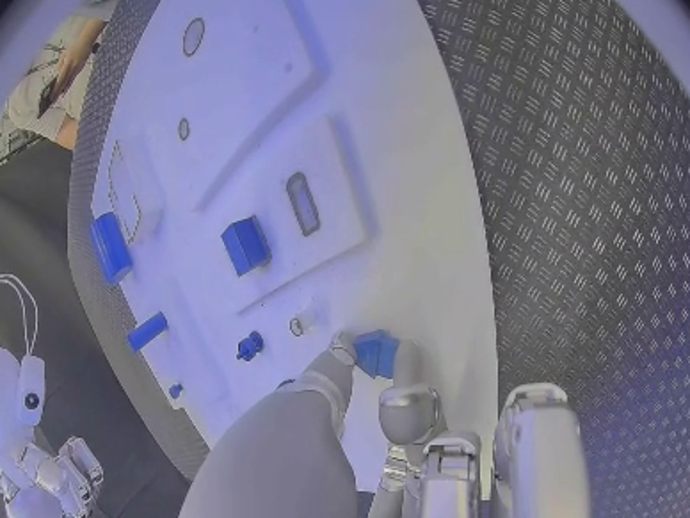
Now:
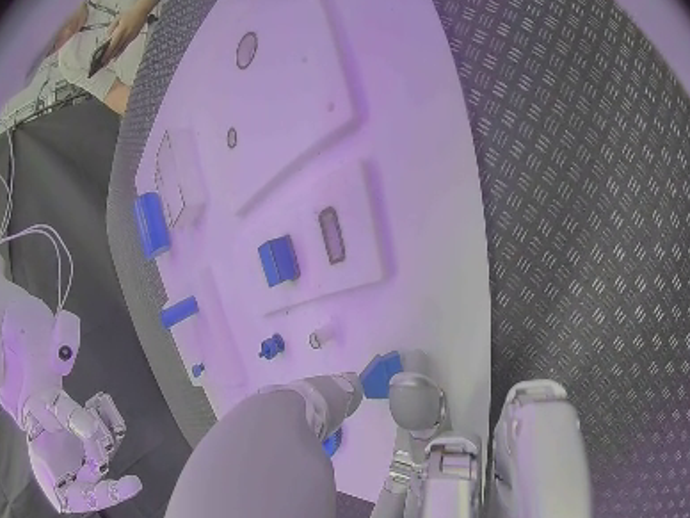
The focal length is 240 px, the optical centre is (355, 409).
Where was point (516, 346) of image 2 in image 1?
[519, 290]
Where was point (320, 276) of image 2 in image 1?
[295, 253]
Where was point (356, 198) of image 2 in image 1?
[326, 157]
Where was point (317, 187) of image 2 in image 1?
[281, 156]
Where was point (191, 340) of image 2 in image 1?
[164, 360]
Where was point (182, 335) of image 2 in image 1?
[154, 357]
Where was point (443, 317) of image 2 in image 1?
[437, 271]
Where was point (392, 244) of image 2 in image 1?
[371, 201]
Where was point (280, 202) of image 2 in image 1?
[241, 183]
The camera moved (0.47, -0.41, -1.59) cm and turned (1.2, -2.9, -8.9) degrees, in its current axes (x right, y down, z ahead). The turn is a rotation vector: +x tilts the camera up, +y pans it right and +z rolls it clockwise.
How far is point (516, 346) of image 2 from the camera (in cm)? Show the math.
Same point in image 1: (519, 290)
Lens distortion: too large to triangulate
Estimated depth ≈ 10.3 cm
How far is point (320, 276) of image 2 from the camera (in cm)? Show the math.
Same point in image 1: (295, 253)
Lens distortion: too large to triangulate
Estimated depth ≈ 12.7 cm
